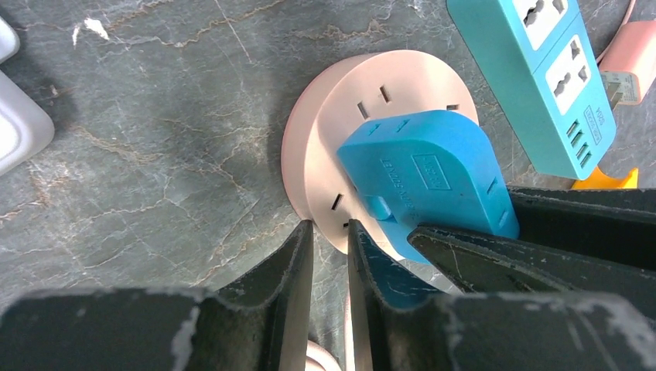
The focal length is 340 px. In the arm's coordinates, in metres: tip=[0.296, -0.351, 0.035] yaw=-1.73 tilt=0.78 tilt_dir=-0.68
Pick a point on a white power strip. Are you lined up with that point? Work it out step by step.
White power strip: at (25, 123)
Spot straight below the gripper: (328, 228)
Gap right in the image ≈ -0.097 m
Gap up in the image ≈ 0.048 m
Image right, in the arm's axes = (cos(yaw), sin(yaw)) = (cos(-1.73), sin(-1.73)) = (-0.159, -0.987)
Image up, in the arm's axes = (-sin(yaw), cos(yaw)) = (0.987, -0.159)
Move = gap right × image right + gap up × image up = -0.097 × (-0.159, -0.987) + 0.048 × (0.987, -0.159) = (0.063, 0.088) m
New position = tip + move = (0.296, -0.351) + (0.063, 0.088) = (0.359, -0.263) m
Length of the move = √(0.063² + 0.088²) = 0.108 m
Lined up (within 0.02 m)? 0.108 ≥ 0.02, so no
